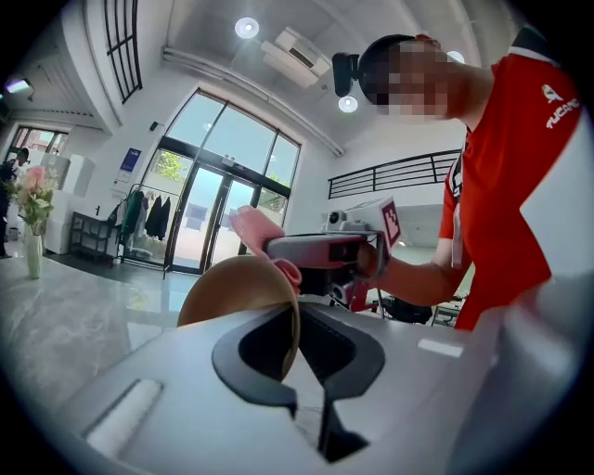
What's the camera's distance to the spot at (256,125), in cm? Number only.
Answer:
336.6
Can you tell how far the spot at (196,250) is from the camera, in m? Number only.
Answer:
2.719
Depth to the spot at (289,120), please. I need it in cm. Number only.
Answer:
361.1
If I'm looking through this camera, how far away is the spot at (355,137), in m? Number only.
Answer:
4.186
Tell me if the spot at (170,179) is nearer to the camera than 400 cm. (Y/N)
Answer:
Y
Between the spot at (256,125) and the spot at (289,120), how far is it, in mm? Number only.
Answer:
1031
